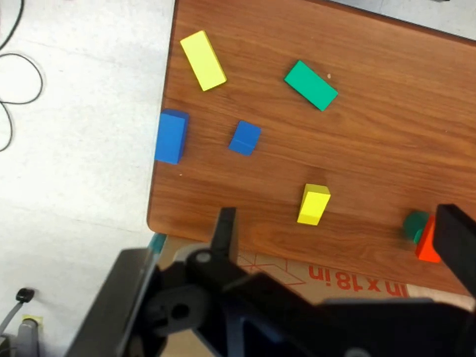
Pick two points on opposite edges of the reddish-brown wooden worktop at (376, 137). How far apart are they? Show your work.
Physical span ≈ 33.0 cm
Edge pixels: (349, 270), (400, 23)
Apparent span = sqrt((400 - 349)^2 + (270 - 23)^2) = 252 px
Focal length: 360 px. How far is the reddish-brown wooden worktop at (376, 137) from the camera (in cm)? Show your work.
Distance from the camera = focal length * physical span / apparent span = 360 * 33.0 / 252 = 47.1 cm
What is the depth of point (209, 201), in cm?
48.3
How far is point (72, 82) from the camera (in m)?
1.15
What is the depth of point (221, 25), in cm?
40.7
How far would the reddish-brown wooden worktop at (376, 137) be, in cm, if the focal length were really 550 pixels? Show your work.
Distance from the camera = focal length * physical span / apparent span = 550 * 33.0 / 252 = 72.0 cm
